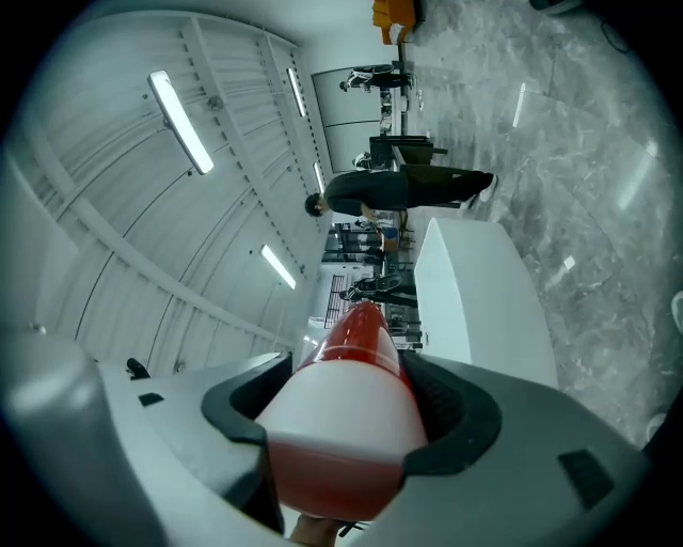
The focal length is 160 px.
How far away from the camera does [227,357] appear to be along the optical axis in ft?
6.009

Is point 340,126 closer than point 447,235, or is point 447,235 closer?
point 447,235

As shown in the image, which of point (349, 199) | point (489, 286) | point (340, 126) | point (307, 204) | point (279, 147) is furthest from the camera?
point (340, 126)

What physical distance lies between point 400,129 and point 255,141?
157.72 inches

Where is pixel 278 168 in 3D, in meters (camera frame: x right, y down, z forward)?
(-1.344, -2.171, 2.772)

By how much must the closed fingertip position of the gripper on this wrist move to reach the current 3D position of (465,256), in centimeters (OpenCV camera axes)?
(70.3, -16.3, 69.4)

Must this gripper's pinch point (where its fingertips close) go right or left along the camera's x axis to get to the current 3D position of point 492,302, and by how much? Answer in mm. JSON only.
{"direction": "right", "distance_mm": 737}

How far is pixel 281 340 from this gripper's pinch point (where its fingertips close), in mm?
3359

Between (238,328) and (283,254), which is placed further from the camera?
(283,254)

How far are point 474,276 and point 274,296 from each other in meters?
3.062

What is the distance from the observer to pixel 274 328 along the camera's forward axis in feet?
9.631

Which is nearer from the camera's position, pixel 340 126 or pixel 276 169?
pixel 276 169

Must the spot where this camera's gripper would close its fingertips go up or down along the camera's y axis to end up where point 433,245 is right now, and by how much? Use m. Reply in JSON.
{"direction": "up", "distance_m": 0.272}

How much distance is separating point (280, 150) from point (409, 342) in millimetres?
4766

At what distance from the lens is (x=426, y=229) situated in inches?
110.95

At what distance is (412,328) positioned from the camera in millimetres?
3121

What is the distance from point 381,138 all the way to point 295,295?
3658mm

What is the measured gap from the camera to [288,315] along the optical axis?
11.301 feet

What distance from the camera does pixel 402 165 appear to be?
4.271 feet

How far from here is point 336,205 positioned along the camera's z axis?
1184mm

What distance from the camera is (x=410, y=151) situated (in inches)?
66.20

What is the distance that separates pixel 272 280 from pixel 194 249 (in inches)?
61.64

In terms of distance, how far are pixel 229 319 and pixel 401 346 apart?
9.366 ft

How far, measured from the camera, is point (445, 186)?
1.111 m

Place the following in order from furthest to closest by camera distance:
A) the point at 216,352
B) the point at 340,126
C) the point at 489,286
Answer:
the point at 340,126 → the point at 216,352 → the point at 489,286

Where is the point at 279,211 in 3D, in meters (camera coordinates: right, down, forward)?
(-1.172, -1.161, 2.658)

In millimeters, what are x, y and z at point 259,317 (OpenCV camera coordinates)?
(-1451, 717, 2538)
